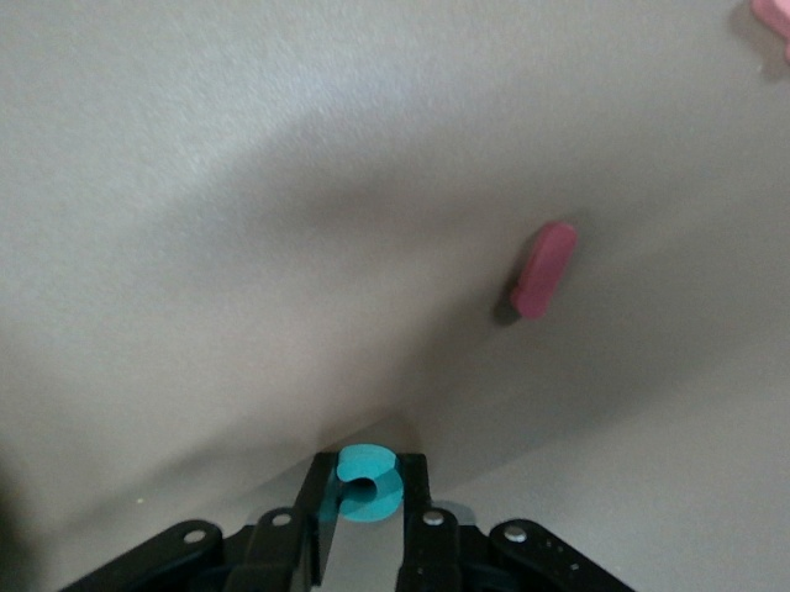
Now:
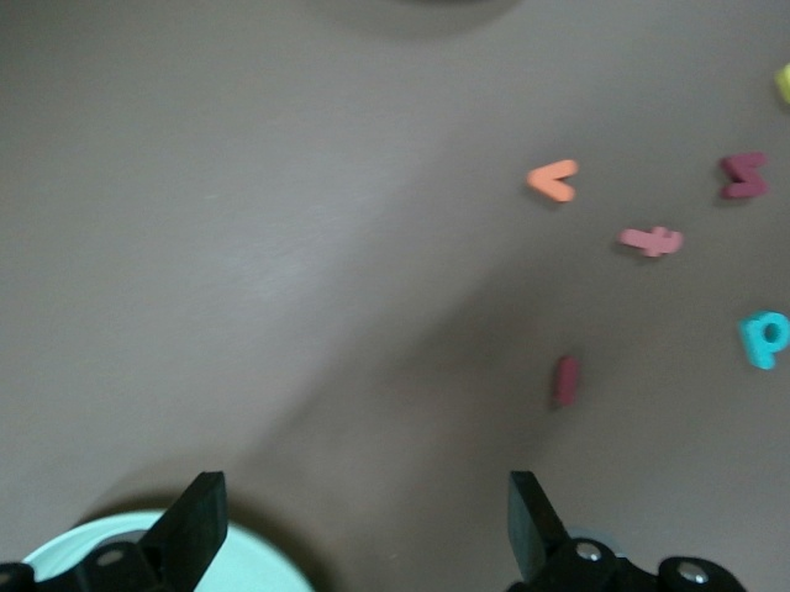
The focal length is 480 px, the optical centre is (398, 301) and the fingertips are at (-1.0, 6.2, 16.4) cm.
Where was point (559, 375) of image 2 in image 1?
[532, 257]
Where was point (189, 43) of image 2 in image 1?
out of view
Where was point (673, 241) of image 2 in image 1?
out of view
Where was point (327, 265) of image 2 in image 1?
out of view
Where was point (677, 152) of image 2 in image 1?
out of view
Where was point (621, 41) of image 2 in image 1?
out of view
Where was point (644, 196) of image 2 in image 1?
out of view
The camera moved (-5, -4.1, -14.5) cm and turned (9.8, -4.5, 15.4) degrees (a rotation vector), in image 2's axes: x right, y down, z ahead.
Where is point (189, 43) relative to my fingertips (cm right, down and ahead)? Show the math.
Same point in image 1: out of view, so can't triangulate
Estimated depth ≈ 25.1 cm
Right of the camera ≈ -11.1 cm
Down from the camera ≈ -13.7 cm
Offset = (right, down, depth) - fingertips = (-11.1, -13.7, 25.1) - (-1.0, 6.2, 16.4) = (-10.1, -19.9, 8.7) cm
Would closing now pinch that exact spot? no
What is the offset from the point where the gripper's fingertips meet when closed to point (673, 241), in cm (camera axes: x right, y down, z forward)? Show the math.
Same point in image 1: out of view, so can't triangulate
Estimated depth ≈ 26.7 cm
Right of the camera = (x - centre x) * depth / focal length = (673 - 398) * 26.7 / 480 = 15.3 cm
Down from the camera = (y - centre y) * depth / focal length = (241 - 301) * 26.7 / 480 = -3.3 cm
Offset = (right, down, depth) - fingertips = (15.3, -3.3, 26.7) - (-1.0, 6.2, 16.4) = (16.3, -9.5, 10.3) cm
Would closing now pinch that exact spot? no
